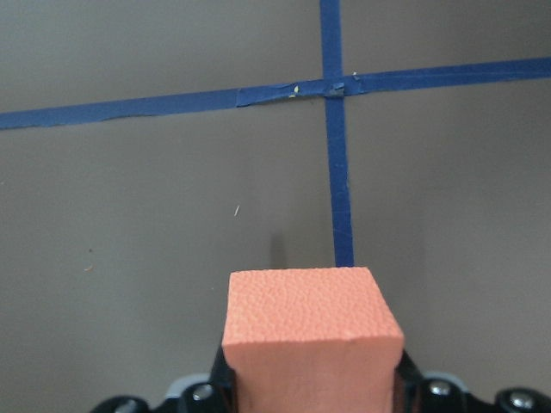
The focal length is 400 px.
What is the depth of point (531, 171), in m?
0.201
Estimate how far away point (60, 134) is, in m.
0.211
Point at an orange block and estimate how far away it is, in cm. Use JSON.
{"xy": [312, 342], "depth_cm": 12.6}
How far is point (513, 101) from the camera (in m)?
0.197
